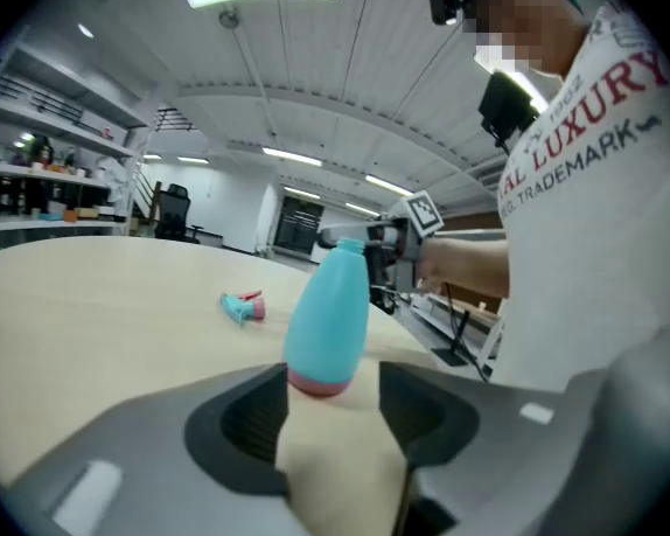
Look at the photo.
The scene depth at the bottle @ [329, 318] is 15 cm.
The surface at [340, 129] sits 265 cm from the camera.
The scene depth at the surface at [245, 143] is 366 cm.
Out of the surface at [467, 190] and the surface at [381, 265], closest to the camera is the surface at [381, 265].
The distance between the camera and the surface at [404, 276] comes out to 26 cm.
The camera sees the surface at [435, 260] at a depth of 25 cm.
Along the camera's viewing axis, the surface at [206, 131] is 279 cm out.
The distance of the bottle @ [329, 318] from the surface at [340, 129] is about 351 cm.
